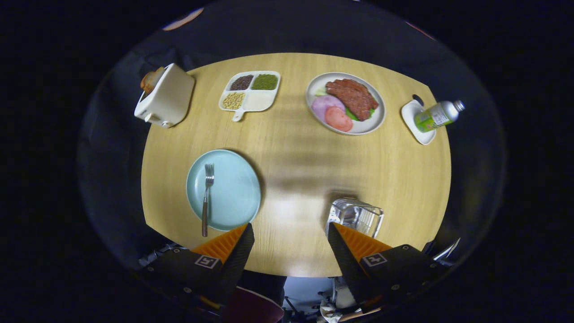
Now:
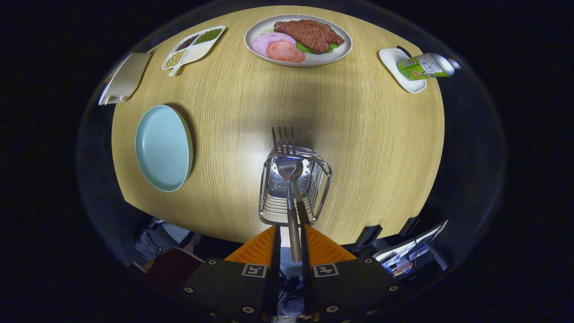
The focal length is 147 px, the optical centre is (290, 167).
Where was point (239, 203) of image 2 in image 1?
[294, 246]
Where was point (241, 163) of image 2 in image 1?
[303, 212]
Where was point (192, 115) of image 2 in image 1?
[260, 168]
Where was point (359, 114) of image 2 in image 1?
[390, 170]
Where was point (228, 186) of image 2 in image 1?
[287, 231]
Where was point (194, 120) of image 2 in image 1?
[262, 172]
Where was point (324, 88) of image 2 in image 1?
[366, 153]
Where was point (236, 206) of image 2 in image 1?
[290, 248]
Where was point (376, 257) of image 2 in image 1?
hidden
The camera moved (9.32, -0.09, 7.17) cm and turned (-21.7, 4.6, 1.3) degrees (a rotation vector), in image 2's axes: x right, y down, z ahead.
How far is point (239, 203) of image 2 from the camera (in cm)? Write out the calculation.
Same point in image 1: (294, 246)
Lens distortion: too large to triangulate
Depth ~ 28.6 cm
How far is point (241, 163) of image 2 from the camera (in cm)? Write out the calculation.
Same point in image 1: (303, 212)
Lens distortion: too large to triangulate
Depth ~ 25.7 cm
